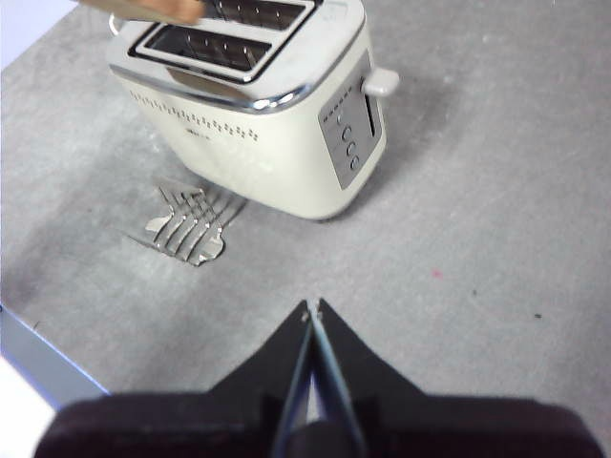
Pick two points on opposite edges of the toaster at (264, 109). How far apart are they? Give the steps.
Real size ≈ 24.5 cm
Edges: (141, 109), (381, 109)
Apparent size = 381 - 141 = 240 px
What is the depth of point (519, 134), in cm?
46.8
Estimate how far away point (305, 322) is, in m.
0.110
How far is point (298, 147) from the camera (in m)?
0.360
